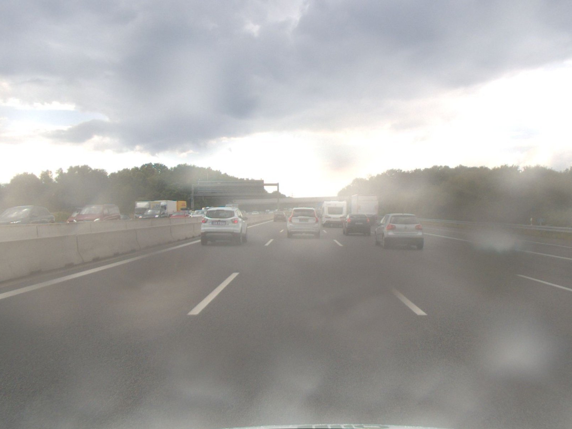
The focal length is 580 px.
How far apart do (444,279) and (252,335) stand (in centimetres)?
750

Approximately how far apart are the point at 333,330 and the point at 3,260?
861cm

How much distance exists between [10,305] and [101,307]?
1409mm

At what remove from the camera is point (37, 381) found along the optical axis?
5.32 meters

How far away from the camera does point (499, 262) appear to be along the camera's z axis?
1795 cm

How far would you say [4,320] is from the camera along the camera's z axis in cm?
826

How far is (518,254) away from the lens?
21319mm

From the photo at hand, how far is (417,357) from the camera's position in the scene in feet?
20.1

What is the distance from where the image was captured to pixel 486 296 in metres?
10.5

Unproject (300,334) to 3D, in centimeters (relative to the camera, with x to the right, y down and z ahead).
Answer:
(19, 145, 730)

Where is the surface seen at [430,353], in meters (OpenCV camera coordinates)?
(1.59, 1.46, 6.29)

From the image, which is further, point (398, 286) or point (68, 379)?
point (398, 286)

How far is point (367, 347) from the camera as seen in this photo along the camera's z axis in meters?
6.53

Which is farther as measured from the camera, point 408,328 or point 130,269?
point 130,269

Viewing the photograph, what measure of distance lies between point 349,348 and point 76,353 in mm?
2986

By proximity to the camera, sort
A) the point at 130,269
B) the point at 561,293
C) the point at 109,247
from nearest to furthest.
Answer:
the point at 561,293, the point at 130,269, the point at 109,247

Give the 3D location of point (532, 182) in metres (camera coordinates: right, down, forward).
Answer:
(29.57, -3.61, 67.86)

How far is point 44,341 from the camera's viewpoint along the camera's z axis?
22.6ft

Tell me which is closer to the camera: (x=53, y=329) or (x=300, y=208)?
(x=53, y=329)

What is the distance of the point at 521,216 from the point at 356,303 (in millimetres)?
67096

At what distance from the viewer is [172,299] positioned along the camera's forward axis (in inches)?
396

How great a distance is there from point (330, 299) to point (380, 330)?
2.68 meters

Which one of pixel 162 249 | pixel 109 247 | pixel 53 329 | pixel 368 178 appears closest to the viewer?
pixel 53 329
